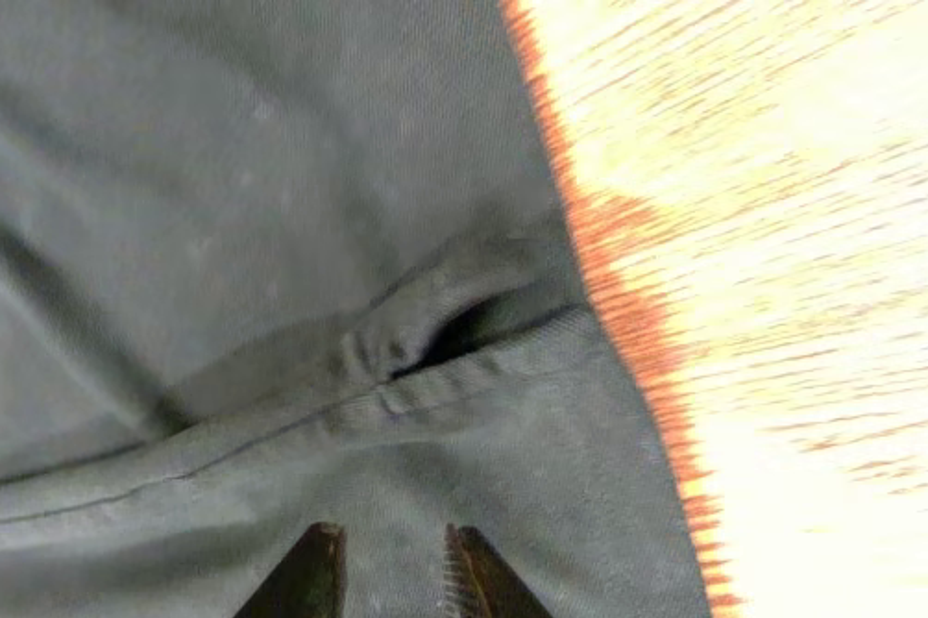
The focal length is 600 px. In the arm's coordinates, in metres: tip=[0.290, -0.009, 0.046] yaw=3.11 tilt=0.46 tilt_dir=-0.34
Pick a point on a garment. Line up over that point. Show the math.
Garment: pixel (204, 324)
Going straight down, the gripper lands at: (493, 416)
Gap right in the image ~ -0.091 m
Gap up in the image ~ 0.010 m
Image right, in the arm's axes = (cos(yaw), sin(yaw)) = (cos(3.11), sin(3.11)) = (-1.000, 0.032)
Image up, in the arm's axes = (-sin(yaw), cos(yaw)) = (-0.032, -1.000)
Move = gap right * image right + gap up * image up = -0.091 * (-1.000, 0.032) + 0.010 * (-0.032, -1.000) = (0.091, -0.013) m
New position = tip + move = (0.290, -0.009) + (0.091, -0.013) = (0.381, -0.022) m
Length of the move = sqrt(0.091**2 + (-0.013)**2) = 0.092 m
Lined up to begin with (within 0.02 m)? 0.092 >= 0.02, so no
